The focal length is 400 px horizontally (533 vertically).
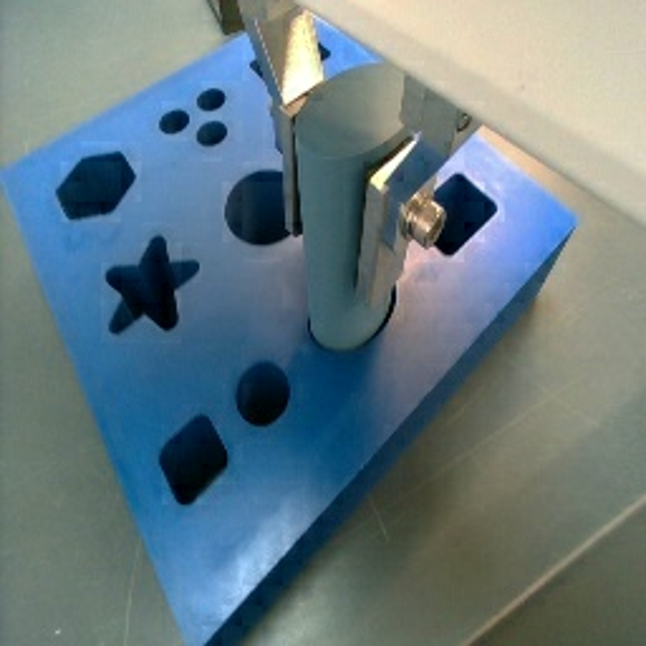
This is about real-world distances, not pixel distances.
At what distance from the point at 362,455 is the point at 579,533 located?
0.379 feet

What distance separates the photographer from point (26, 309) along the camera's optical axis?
0.794 feet

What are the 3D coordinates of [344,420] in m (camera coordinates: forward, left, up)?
(0.157, -0.011, -0.028)

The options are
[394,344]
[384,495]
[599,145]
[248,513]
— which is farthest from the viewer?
[384,495]

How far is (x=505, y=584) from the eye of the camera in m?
0.175

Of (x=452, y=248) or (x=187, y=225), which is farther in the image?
(x=452, y=248)

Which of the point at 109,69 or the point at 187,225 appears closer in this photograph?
the point at 187,225

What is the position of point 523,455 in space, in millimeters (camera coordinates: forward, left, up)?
(200, -106, -49)

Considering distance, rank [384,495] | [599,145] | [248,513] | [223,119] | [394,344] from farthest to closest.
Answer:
[223,119]
[384,495]
[394,344]
[248,513]
[599,145]

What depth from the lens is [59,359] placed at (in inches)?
8.92

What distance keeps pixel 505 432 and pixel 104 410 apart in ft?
0.627

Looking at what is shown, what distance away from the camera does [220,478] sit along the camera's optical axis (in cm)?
14.7

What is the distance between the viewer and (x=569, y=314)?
236 millimetres

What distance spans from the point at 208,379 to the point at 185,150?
0.116 m

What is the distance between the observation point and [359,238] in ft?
0.435

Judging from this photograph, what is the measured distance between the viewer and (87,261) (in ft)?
0.631

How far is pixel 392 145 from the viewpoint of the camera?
0.116 meters

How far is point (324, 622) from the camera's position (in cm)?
17.0

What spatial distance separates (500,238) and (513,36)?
149 mm

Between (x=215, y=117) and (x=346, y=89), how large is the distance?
138 millimetres

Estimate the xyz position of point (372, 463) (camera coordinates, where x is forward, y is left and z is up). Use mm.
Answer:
(155, -22, -40)

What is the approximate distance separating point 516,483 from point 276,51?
18.0cm

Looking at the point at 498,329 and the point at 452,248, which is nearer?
the point at 498,329
